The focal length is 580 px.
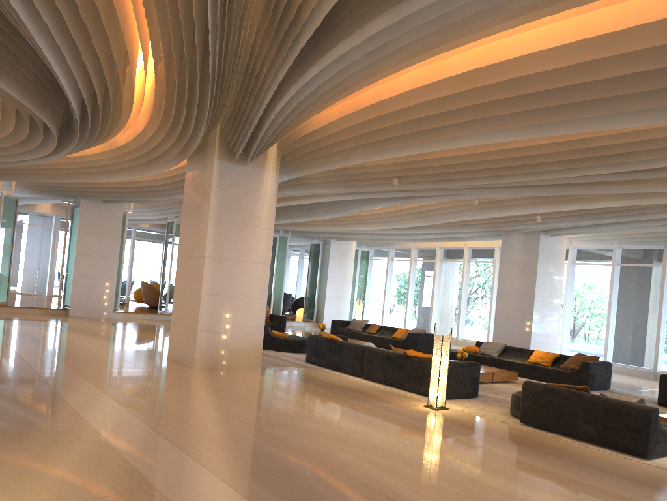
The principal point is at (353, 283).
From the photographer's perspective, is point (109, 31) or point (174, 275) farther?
point (174, 275)

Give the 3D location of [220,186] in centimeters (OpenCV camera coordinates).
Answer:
(-224, -164, 974)

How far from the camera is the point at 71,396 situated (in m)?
6.75

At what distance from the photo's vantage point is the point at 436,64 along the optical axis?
20.9 ft

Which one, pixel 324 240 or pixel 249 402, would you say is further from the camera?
pixel 324 240

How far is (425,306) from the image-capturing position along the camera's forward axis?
22.2 meters

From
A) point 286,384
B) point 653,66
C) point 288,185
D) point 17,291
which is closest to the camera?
point 653,66

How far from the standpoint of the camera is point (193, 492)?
4.10 meters

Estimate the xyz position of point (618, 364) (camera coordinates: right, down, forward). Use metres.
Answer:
(7.32, 2.22, 15.95)

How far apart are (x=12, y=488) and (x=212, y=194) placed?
6482 mm

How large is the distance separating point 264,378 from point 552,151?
557 centimetres

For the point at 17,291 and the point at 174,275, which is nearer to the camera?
the point at 174,275

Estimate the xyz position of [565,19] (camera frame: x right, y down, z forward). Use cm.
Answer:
(191, -237, 520)

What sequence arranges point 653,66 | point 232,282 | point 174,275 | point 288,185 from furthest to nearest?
1. point 174,275
2. point 288,185
3. point 232,282
4. point 653,66

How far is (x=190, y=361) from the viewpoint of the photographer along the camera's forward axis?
383 inches

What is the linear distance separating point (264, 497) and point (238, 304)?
6.17 meters

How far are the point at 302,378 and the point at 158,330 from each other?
24.2 feet

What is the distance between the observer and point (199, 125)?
8656mm

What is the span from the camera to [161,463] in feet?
15.3

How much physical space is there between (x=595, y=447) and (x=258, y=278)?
609 cm

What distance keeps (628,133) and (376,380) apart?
536 cm

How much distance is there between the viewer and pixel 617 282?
1622cm

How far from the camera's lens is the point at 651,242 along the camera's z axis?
15.2 m
